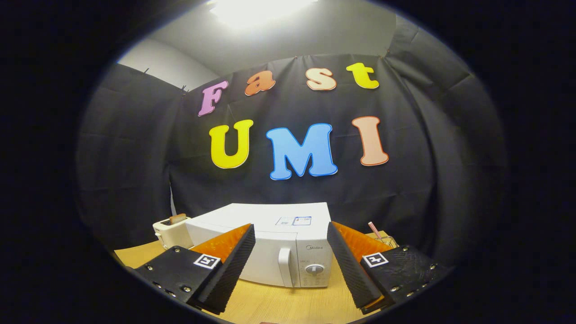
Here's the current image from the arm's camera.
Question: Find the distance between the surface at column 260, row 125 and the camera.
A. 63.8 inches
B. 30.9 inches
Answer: B. 30.9 inches

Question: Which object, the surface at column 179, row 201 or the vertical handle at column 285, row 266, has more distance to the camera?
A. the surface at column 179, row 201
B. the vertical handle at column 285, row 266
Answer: A. the surface at column 179, row 201

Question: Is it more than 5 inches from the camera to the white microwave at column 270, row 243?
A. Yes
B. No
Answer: A. Yes

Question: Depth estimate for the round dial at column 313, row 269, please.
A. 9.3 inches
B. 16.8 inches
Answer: A. 9.3 inches

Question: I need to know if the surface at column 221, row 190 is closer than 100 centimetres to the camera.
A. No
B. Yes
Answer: B. Yes

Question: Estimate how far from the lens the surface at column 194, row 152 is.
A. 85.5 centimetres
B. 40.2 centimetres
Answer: A. 85.5 centimetres

